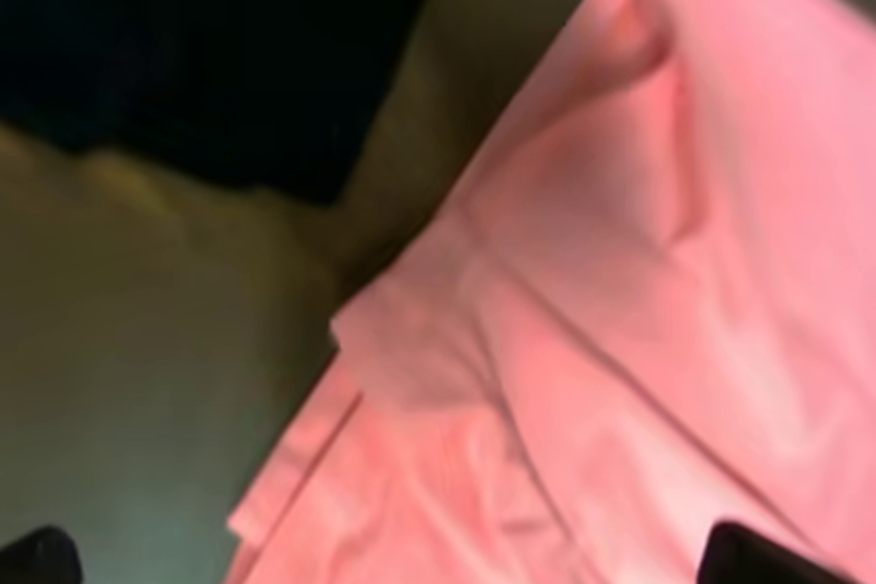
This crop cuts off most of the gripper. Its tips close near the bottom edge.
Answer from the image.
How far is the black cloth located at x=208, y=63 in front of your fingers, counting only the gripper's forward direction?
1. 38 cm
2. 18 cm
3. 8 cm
2
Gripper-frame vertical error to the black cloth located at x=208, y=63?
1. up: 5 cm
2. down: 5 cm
1
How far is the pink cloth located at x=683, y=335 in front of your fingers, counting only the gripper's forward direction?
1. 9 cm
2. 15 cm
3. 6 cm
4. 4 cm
2
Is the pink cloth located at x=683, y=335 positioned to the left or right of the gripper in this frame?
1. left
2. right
2
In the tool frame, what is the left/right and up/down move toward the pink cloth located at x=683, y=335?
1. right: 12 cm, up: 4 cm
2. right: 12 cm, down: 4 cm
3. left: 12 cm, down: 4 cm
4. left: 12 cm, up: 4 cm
2
